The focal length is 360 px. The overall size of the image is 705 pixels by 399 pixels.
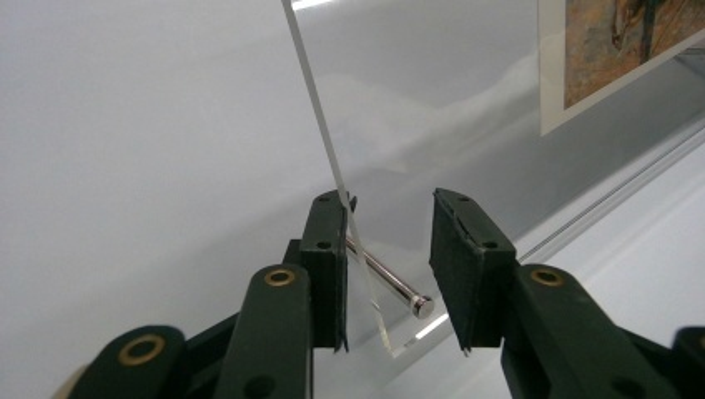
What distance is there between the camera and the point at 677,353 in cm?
6.2

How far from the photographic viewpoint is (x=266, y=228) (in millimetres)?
166

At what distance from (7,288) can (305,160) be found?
0.135 metres

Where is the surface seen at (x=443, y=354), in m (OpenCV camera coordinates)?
(0.034, 0.059, 0.137)

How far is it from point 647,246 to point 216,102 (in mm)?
243

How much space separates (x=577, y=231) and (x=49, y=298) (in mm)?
238

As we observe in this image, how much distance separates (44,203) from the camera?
16.8 cm

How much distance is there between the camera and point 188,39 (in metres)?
0.252

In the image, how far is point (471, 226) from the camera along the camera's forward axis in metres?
0.086

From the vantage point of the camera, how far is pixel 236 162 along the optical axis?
18.8 centimetres

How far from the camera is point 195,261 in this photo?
0.155 m

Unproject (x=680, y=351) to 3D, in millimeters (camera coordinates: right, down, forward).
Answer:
(56, 26, 62)

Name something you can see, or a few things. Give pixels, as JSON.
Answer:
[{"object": "silver corner pin", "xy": [386, 276]}]

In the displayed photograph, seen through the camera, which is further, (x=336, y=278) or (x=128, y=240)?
(x=128, y=240)

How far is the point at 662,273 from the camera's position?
0.167 meters

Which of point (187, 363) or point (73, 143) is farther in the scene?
point (73, 143)

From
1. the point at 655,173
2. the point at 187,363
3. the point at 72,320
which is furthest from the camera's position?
the point at 655,173

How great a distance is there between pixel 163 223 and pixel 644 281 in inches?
8.74
